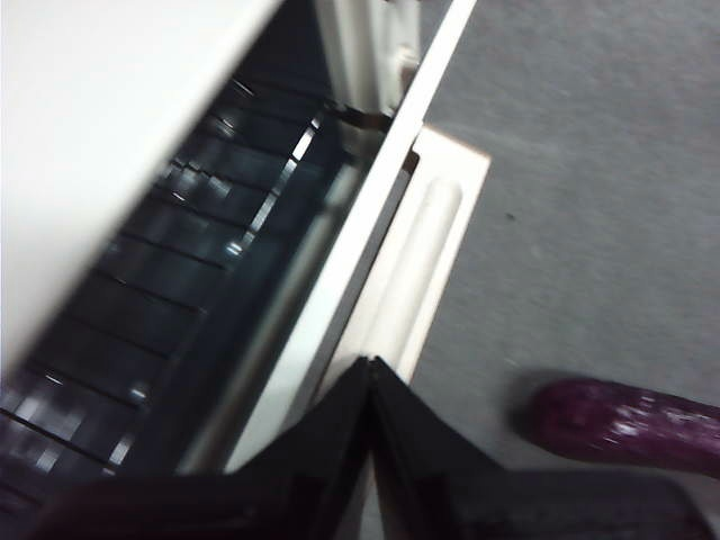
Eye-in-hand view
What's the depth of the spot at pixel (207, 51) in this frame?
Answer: 149 mm
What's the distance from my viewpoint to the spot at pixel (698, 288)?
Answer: 306 mm
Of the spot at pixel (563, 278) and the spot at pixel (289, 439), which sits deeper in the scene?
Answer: the spot at pixel (563, 278)
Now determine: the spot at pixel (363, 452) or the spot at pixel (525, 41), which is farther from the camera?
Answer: the spot at pixel (525, 41)
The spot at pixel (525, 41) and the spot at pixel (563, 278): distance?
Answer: 206 mm
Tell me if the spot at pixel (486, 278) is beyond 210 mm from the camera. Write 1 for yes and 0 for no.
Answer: 1
